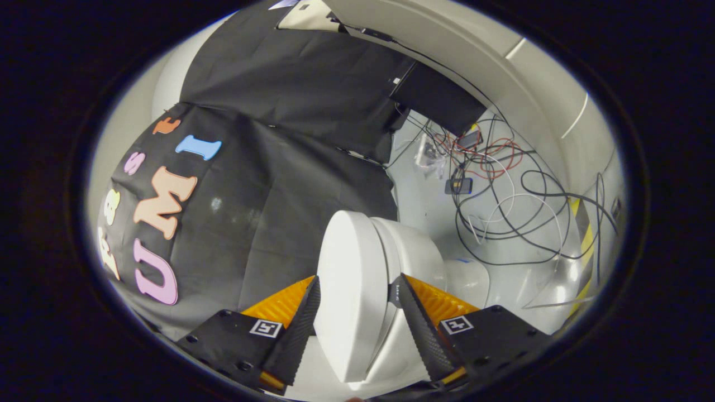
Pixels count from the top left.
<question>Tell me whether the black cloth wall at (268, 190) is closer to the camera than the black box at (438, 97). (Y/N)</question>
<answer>N</answer>
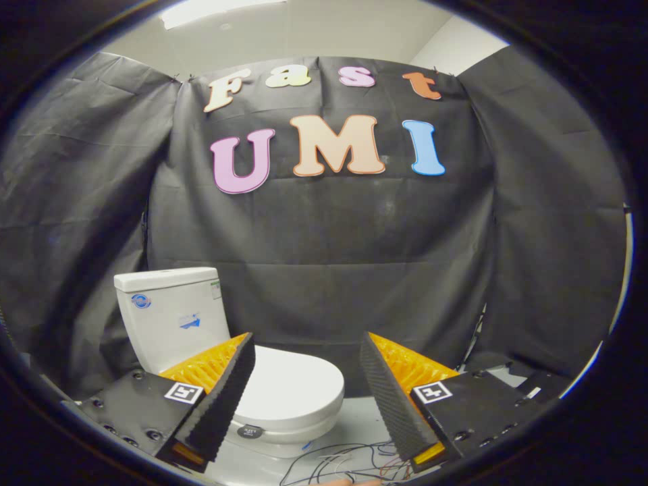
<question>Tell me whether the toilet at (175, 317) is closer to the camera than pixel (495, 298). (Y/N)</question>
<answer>Y</answer>
